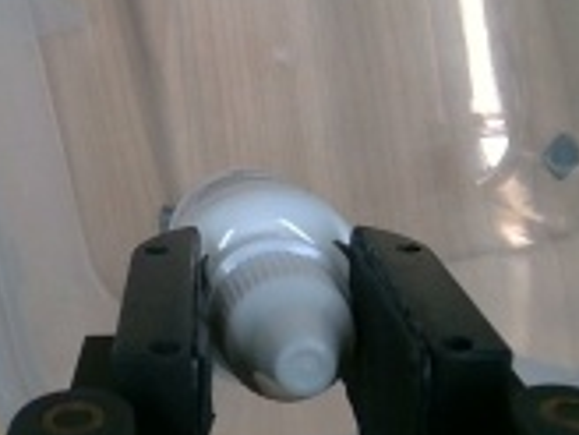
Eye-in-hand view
1. Would you say the spot at pixel (372,5) lies more than 10 centimetres from where the camera is? Write 1 for yes and 0 for no.
1
2. Between the bottle at (259,228) and the spot at pixel (58,309), what's the distance?
approx. 13.8 centimetres
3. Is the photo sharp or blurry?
Somewhat blurry.
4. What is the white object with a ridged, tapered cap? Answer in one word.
Bottle
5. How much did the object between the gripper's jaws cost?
Can't tell from the photo.
6. Give me the range from the camera to the bottle at (259,228).
approx. 11.1 centimetres
